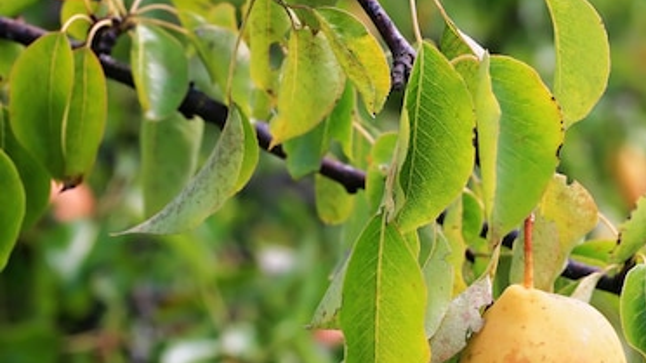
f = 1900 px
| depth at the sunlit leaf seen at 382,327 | 69.0 cm |
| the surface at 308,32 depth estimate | 76.5 cm |
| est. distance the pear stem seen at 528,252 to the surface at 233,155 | 12.2 cm |
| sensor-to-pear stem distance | 75.7 cm |
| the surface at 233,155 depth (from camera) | 74.7 cm |
